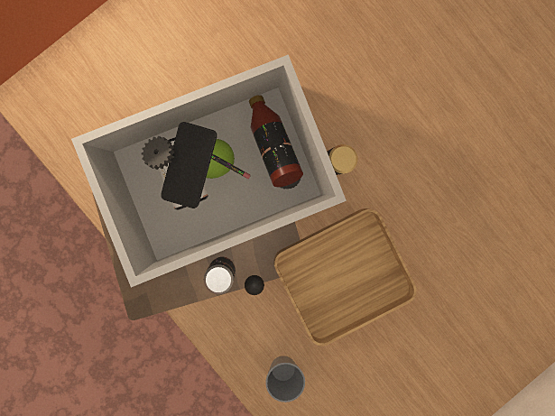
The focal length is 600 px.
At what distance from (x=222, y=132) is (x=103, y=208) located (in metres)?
0.32

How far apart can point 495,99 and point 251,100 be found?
1.649ft

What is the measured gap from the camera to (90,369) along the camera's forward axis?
200.0 centimetres

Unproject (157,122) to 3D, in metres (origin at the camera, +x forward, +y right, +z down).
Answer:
(1.047, -0.211, -0.151)

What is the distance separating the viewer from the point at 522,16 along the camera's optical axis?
47.87 inches

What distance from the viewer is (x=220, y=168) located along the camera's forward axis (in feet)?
3.69

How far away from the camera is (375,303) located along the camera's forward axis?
1.22 metres

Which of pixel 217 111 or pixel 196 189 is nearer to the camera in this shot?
pixel 196 189

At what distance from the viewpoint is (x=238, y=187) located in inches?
47.21

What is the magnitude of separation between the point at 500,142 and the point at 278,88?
1.537 ft

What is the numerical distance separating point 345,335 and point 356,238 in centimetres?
19.1

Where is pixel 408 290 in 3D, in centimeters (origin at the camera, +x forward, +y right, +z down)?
(122.0, 26.5, 16.6)

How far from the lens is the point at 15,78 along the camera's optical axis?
46.41 inches

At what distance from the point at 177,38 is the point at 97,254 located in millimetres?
1019

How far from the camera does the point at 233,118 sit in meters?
1.19

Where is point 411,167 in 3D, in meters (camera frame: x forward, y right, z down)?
(1.217, 0.274, -0.083)

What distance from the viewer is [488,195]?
4.019 feet

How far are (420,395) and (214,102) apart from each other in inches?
28.34

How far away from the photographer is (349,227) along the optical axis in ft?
3.97
